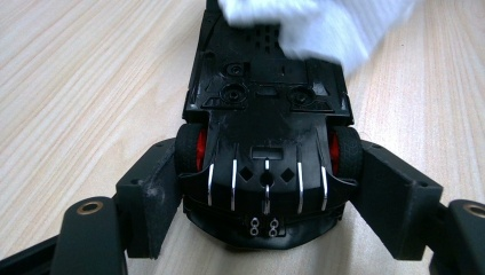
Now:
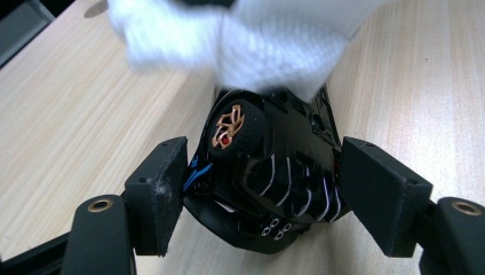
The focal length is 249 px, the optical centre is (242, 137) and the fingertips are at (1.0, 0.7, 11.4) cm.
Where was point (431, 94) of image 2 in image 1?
[406, 78]
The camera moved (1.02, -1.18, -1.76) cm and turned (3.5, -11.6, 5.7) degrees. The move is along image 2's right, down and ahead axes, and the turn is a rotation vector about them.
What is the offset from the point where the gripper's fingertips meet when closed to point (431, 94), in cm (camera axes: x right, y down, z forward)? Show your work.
In image 1: (406, 78)
Lens distortion: small
With the camera's turn undone = (406, 78) rotated by (-3.5, 11.6, -5.7) degrees = (479, 64)
Parallax in x = 479 - 431 = 48 px
Pixels from centre = 479 - 242 = 237 px
Depth = (focal length * move right - pixels from centre * move ahead) / parallax = (249 * 1.02 - 237 * (-1.76)) / 48 = (253.98 - (-417.12)) / 48 = 671.1 / 48 = 14.0 cm
Right of the camera ~ 10.8 cm
Down from the camera ~ -2.5 cm
From the fingertips = (right, down, depth) - fingertips = (10.8, -2.5, 14.0) - (1.0, 0.7, 11.4) = (9.8, -3.2, 2.6) cm
If I closed now, would that point be between the fingertips? no
